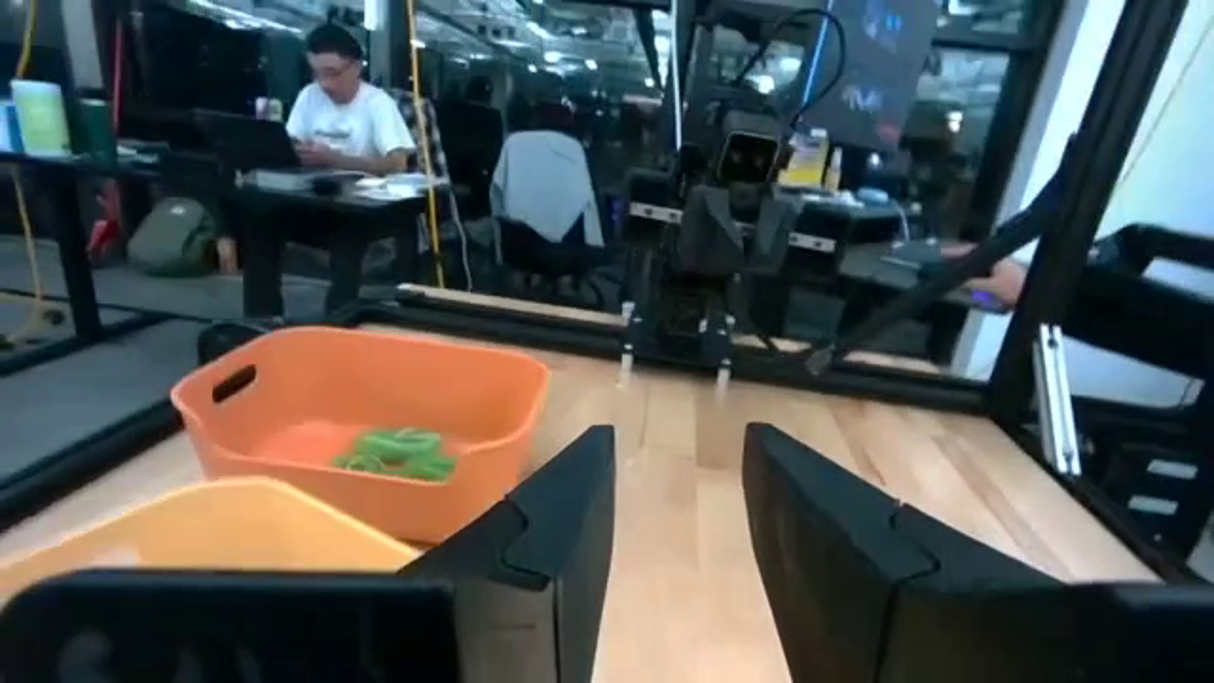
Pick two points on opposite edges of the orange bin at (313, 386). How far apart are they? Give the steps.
True size ≈ 20.5 cm
Edge pixels: (172, 399), (528, 456)
Size in the image = √((528 - 172)² + (456 - 399)²) = 361 px
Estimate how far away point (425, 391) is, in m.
0.464
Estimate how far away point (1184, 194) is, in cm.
237.0
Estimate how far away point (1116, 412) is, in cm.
68.8
